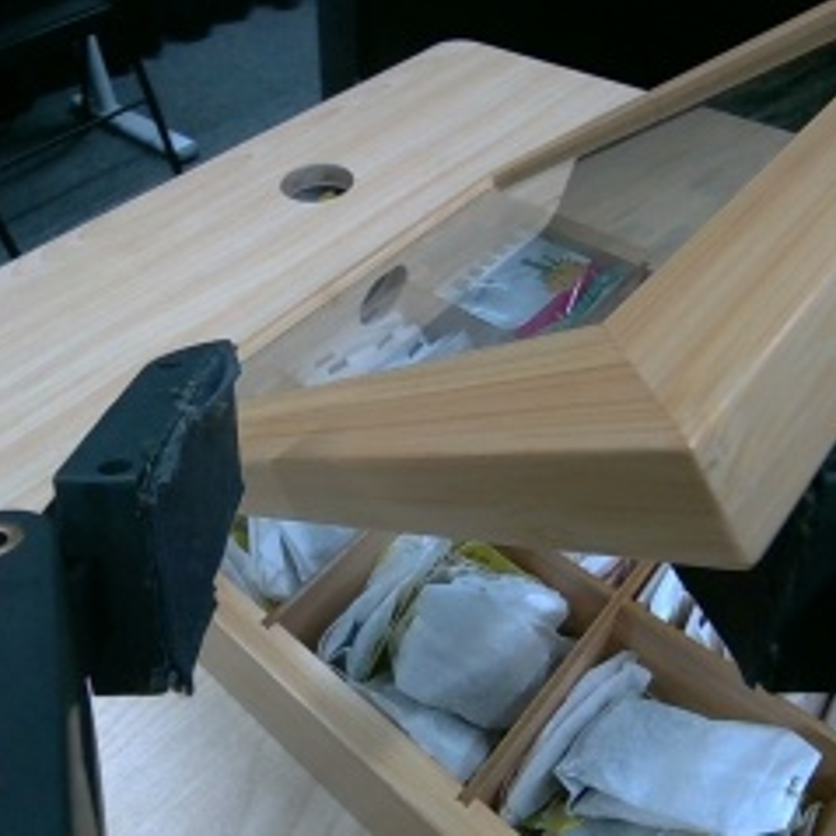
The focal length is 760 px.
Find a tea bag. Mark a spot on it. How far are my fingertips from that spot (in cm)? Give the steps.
Where the fingertips would meet: pixel (457, 460), depth ≈ 11.2 cm
Tea bag: pixel (662, 767), depth ≈ 18.6 cm
Forward = object depth − fingertip depth = 18.6 − 11.2 = 7.4 cm
Right of the fingertips ≈ 5.8 cm
Down from the fingertips ≈ 8.1 cm
Distance = √(forward² + right² + down²) = √(7.4² + 5.8² + 8.1²) = 12.4 cm
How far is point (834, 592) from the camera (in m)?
0.079
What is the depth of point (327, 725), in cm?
18.8
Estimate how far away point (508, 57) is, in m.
0.633
